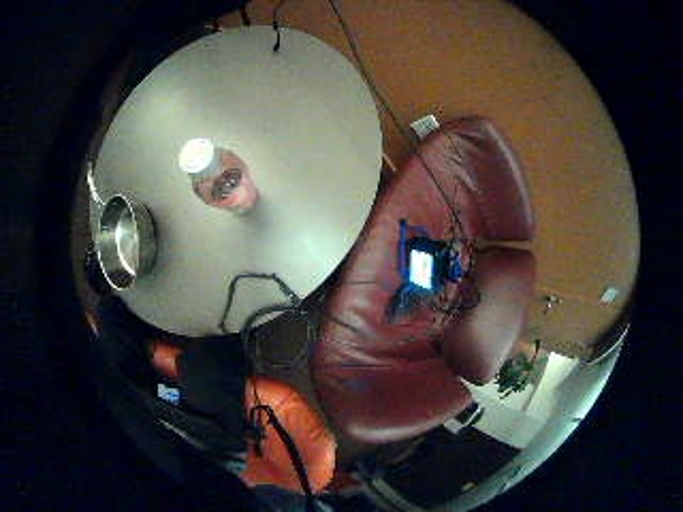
Q1. Say the depth of the spot at pixel (359, 203). Answer in cm. Tell me briefly.
A1. About 36.2 cm from the camera.

Q2. Depth of the spot at pixel (442, 154) from the viewer in cm? Answer in a sentence.
A2. It's about 40.3 cm away.

Q3. Order the spot at pixel (378, 254) and the spot at pixel (201, 269) by distance to the camera: which is closest? Tell me briefly.
A3. Looks like the spot at pixel (201, 269).

Q4. Can you tell how far the spot at pixel (346, 212) is from the camera in cm? Tell me briefly.
A4. 35.3 cm, roughly.

Q5. how much further back is the spot at pixel (402, 244) compared to the spot at pixel (287, 291)
Answer in cm. Tell me briefly.
A5. About 8.4 cm.

